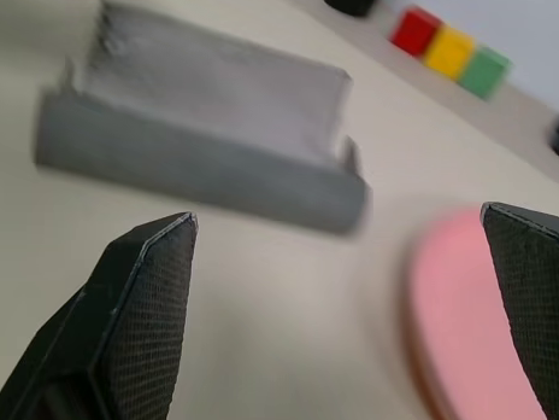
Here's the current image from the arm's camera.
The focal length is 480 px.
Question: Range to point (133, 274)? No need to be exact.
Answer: roughly 0.07 metres

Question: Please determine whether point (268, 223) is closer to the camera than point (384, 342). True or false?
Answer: false

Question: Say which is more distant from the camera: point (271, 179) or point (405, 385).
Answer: point (271, 179)

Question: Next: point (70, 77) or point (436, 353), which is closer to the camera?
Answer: point (436, 353)

